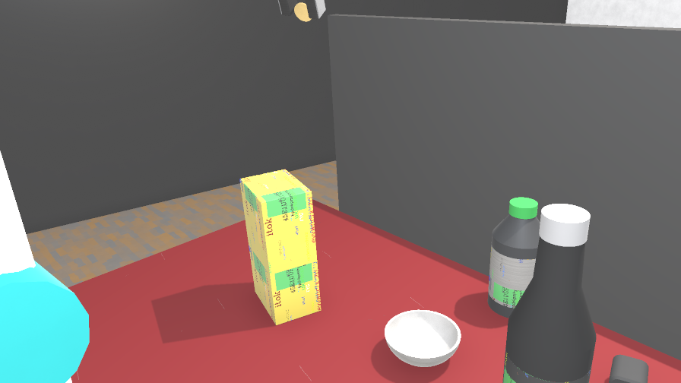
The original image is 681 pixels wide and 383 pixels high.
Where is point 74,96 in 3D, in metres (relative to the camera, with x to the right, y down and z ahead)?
(-1.279, -0.459, 2.547)

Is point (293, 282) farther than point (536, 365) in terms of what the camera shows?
Yes

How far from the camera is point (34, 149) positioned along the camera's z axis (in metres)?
2.536

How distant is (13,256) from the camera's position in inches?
12.88

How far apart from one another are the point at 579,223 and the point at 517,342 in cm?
10.0

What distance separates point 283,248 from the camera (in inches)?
23.49

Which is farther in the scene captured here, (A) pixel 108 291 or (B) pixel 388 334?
(A) pixel 108 291

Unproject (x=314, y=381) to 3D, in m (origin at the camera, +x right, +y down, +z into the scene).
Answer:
(-0.027, 0.194, 0.541)

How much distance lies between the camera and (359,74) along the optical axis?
2.951 feet

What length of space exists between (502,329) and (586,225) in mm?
295

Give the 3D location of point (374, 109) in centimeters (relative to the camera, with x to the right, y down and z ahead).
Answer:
(5.7, -14.0, 89.8)

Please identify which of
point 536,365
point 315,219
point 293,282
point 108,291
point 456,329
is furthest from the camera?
point 315,219

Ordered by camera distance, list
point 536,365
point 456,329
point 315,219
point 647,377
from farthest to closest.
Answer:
point 315,219 → point 456,329 → point 647,377 → point 536,365

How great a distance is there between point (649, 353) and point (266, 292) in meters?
0.423

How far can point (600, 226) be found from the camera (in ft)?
2.152

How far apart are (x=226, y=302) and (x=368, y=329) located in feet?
0.626

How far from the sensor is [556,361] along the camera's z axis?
361 mm

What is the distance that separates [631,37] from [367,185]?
0.509 meters

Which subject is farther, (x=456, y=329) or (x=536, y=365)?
(x=456, y=329)

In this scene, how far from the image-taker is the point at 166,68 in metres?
2.711

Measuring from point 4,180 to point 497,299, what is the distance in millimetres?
508

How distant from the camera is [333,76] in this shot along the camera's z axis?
954 mm

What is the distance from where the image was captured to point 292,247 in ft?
1.974
